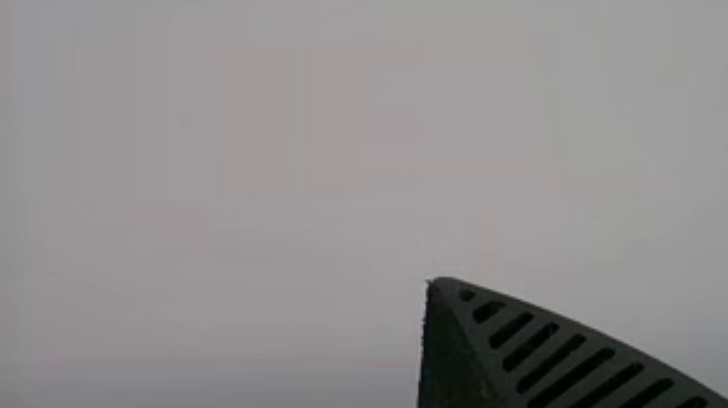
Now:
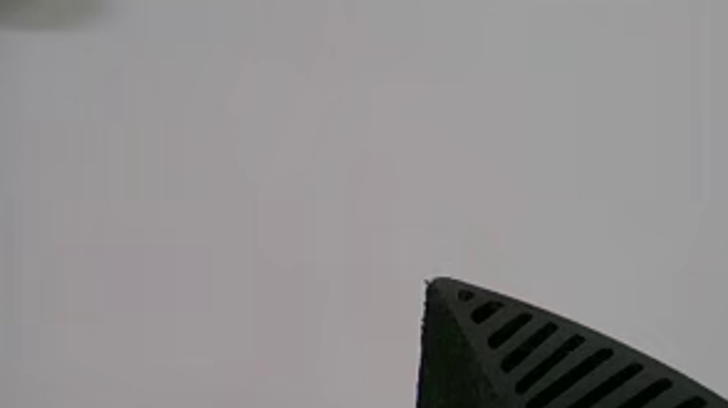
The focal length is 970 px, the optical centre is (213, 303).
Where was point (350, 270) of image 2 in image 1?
[367, 75]
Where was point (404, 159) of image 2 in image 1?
out of view
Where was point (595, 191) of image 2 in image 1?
out of view
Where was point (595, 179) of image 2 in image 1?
out of view
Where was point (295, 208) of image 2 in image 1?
[308, 9]
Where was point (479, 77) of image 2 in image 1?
out of view
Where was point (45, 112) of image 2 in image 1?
out of view
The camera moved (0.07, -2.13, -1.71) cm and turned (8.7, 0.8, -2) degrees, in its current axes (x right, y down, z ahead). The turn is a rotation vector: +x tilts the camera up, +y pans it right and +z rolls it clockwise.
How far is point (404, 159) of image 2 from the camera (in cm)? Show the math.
Same point in image 1: out of view, so can't triangulate
Depth: about 53.7 cm
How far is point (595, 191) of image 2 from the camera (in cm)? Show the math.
Same point in image 1: out of view, so can't triangulate
Depth: about 55.8 cm
